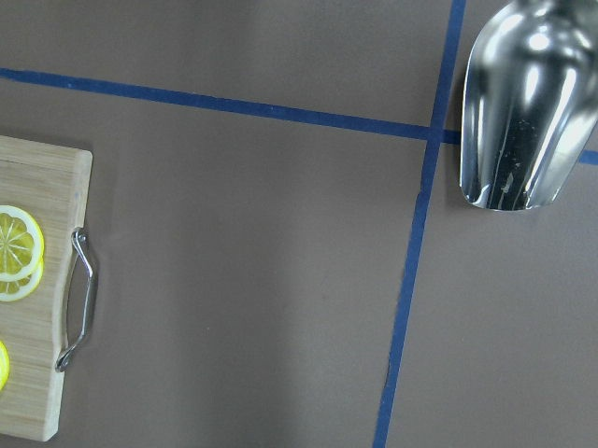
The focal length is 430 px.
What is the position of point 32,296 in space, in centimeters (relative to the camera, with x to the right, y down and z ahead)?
(-21.1, 5.8, 33.9)

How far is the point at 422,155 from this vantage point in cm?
33.0

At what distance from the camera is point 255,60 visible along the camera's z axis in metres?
0.332

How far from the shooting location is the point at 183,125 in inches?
13.34

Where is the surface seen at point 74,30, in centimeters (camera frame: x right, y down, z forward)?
(-17.7, -15.1, 33.8)

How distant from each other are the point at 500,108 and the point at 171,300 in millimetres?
287

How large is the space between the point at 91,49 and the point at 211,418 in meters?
0.312

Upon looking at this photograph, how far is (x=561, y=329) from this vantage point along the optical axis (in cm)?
33.5

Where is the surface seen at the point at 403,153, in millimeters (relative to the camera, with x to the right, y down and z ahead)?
(79, -53, 331)

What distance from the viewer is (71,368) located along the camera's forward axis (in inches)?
14.16

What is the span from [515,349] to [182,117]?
1.043 ft

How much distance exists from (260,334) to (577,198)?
0.267 metres

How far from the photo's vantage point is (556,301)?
1.093 feet

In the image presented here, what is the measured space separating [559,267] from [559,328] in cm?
4.8

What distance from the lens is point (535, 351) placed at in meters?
0.337

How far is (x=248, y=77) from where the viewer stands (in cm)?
33.3

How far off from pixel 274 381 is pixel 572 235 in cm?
25.9

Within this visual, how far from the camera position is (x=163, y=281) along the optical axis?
35.0 cm
